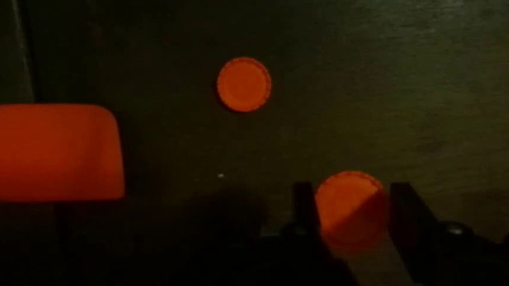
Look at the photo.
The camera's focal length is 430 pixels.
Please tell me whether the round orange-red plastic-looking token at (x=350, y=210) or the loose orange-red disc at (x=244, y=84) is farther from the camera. The loose orange-red disc
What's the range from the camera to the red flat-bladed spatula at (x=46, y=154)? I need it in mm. 255mm
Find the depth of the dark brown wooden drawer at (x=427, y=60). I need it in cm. 26.4cm
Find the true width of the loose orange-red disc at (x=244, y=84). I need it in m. 0.033m
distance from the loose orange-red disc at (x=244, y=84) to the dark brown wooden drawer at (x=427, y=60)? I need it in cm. 11.3cm
